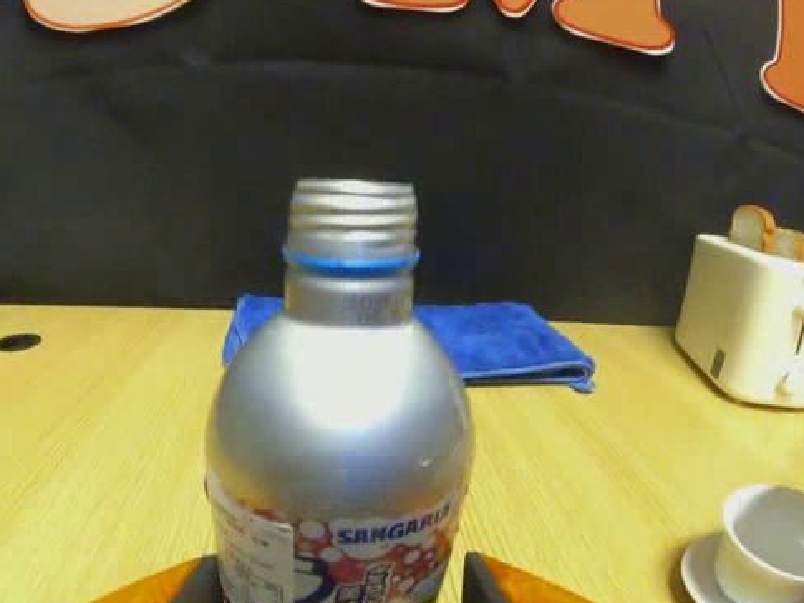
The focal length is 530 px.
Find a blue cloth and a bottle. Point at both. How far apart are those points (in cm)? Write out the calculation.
Blue cloth: pixel (501, 342), depth ≈ 44.8 cm
Bottle: pixel (339, 441), depth ≈ 8.8 cm
Offset in the image plane ≈ 14.3 cm
Depth offset = 44.8 − 8.8 = 36.0 cm
Straight-line distance = √(offset in the image plane² + depth offset²) = √(14.3² + 36.0²) = 38.7 cm
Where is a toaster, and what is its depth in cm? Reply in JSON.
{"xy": [760, 317], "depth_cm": 36.2}
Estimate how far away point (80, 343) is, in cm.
44.7
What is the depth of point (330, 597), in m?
0.097
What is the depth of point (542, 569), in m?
0.205
